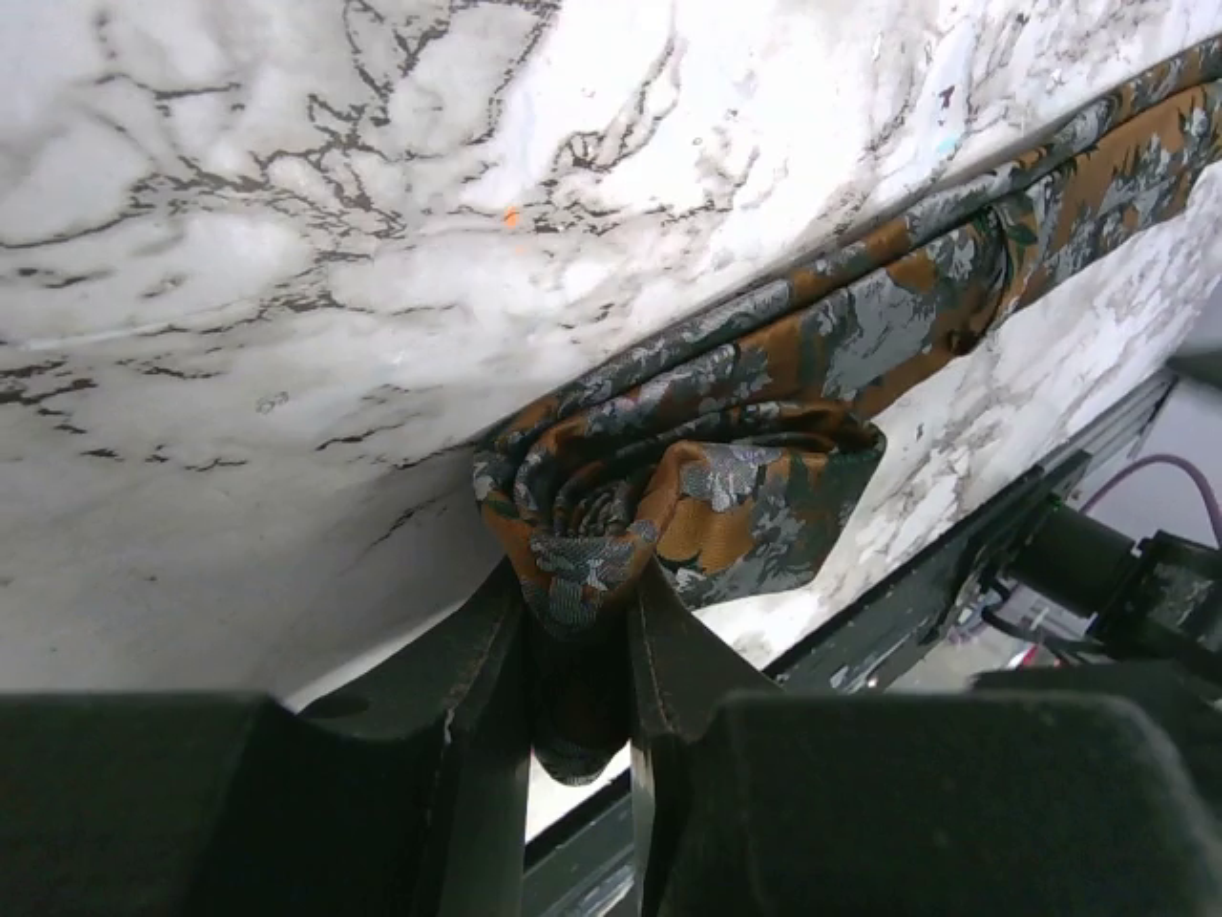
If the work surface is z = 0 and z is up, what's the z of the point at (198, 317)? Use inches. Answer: 0.0 inches
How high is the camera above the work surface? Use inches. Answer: 3.6 inches
